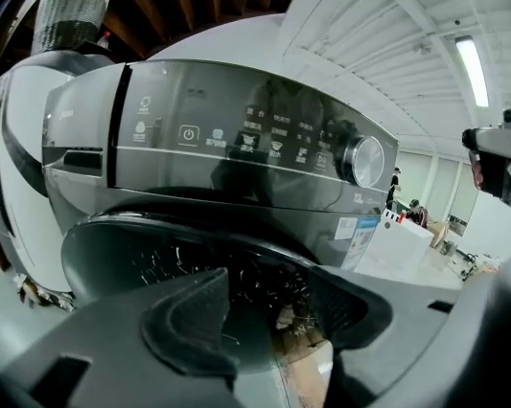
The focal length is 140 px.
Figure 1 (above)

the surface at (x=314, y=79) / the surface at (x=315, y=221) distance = 371.2 cm
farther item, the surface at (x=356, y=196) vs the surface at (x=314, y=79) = The surface at (x=314, y=79)
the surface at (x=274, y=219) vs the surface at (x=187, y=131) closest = The surface at (x=187, y=131)
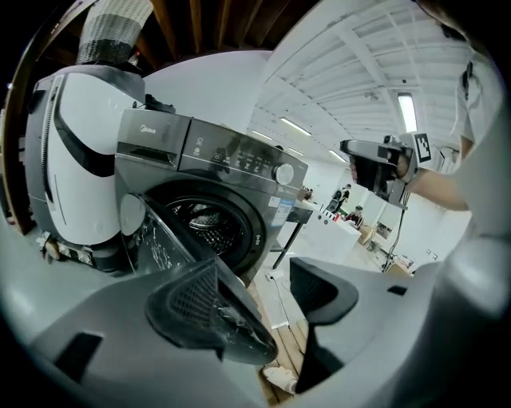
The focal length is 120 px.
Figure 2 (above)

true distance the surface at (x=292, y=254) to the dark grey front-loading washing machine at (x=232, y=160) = 192.7 cm
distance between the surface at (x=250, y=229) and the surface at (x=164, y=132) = 39.2 cm
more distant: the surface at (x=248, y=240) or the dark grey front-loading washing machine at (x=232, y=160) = The surface at (x=248, y=240)
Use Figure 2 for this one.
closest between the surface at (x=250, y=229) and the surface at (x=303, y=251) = The surface at (x=250, y=229)
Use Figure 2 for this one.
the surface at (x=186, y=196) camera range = 30.2 cm
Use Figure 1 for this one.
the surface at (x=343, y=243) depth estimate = 19.0 cm
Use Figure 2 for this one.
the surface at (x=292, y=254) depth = 182.7 cm
